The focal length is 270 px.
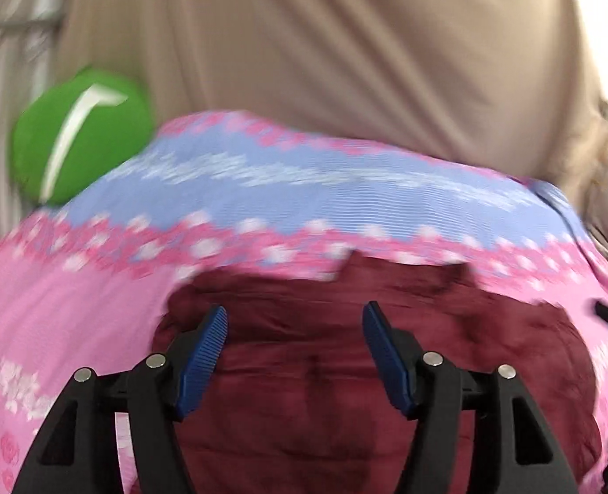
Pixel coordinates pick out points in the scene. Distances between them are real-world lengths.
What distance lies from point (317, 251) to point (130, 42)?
628 mm

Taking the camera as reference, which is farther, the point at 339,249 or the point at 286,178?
the point at 286,178

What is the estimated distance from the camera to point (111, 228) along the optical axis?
0.354m

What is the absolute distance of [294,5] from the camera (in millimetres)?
368

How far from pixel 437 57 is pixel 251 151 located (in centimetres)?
44.6

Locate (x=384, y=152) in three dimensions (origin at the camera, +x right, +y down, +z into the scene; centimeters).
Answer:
(18.8, -21.6, 57.9)

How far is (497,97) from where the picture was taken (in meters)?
0.453

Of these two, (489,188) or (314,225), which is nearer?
(314,225)

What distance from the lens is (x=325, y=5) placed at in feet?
1.192

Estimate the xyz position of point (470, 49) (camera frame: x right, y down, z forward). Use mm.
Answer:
(360, -409, 376)

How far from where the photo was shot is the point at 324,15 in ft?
1.242

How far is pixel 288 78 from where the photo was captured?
49.2cm

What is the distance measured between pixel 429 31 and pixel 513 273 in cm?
49.1

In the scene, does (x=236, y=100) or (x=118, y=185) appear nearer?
(x=118, y=185)

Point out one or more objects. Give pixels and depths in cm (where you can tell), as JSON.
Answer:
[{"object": "maroon jacket", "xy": [338, 381]}, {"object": "bed", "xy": [52, 323]}, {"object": "beige curtain", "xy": [316, 45], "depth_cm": 43.1}, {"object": "green cushion", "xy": [78, 133], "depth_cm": 36.8}]

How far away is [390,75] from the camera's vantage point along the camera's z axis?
459 mm

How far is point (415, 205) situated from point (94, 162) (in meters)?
0.639

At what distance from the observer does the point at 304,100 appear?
529 mm
